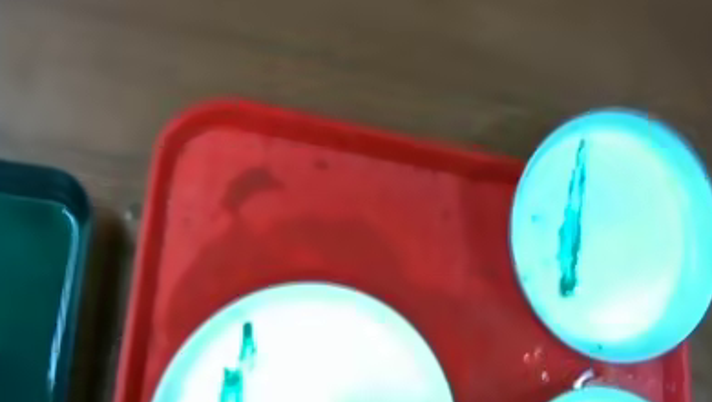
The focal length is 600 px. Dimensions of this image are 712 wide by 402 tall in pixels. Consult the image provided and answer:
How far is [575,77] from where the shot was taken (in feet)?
1.664

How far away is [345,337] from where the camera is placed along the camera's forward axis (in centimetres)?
36.8

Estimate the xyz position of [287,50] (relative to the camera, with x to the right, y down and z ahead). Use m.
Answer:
(-0.047, -0.104, 0.419)

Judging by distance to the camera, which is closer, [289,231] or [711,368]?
[289,231]

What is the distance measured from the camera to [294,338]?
0.358 metres

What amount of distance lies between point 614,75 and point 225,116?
0.344 metres

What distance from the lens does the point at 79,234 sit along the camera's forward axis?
1.091 feet

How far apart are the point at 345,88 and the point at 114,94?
0.153 metres

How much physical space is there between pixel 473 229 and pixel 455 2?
0.187m

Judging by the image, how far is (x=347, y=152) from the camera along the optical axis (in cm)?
40.9

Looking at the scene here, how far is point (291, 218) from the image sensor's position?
38.2 cm

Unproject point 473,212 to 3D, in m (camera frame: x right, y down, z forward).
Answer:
(0.085, 0.009, 0.430)

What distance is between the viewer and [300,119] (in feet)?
1.282

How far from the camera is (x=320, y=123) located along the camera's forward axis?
39.5 cm

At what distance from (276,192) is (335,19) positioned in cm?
14.3

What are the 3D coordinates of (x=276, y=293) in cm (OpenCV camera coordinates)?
(-4.8, 5.6, 35.5)

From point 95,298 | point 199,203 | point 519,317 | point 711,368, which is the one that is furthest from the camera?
point 711,368

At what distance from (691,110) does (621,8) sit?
0.371 ft

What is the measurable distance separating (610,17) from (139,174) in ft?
1.412

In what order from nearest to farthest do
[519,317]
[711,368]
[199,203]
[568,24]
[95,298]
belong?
1. [95,298]
2. [199,203]
3. [519,317]
4. [711,368]
5. [568,24]

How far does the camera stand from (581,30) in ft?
1.723

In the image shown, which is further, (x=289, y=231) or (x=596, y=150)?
(x=596, y=150)

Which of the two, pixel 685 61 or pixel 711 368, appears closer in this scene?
pixel 711 368
